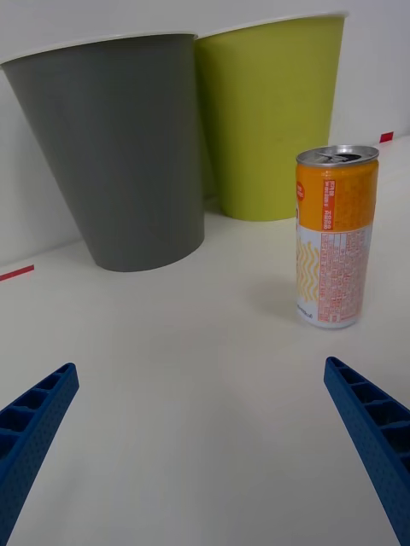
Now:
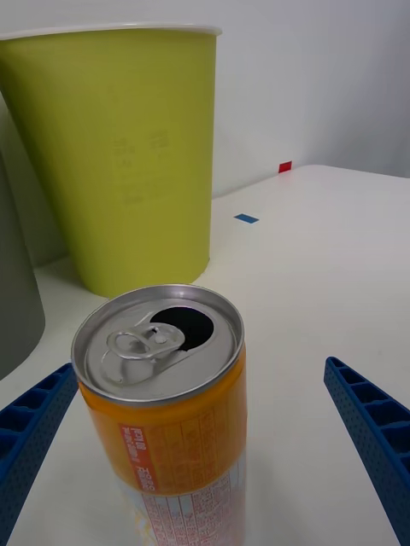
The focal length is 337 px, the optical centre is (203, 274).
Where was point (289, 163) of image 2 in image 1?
[391, 133]
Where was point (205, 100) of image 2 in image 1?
[333, 67]
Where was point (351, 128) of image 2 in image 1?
out of view
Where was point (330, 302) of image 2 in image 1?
out of view
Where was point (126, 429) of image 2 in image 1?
[327, 182]
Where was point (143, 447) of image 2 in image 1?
[332, 194]
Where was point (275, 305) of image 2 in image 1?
[377, 224]
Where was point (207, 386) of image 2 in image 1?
[365, 161]
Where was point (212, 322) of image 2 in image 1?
[361, 153]
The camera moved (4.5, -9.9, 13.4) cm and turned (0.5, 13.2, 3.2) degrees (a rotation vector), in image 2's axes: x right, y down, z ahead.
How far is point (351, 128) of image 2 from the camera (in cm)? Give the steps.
Match in image 1: out of view, so can't triangulate
Depth by eye ~ 79.8 cm
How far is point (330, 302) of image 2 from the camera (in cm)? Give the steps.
Match in image 1: out of view, so can't triangulate
Depth by eye ~ 32.2 cm
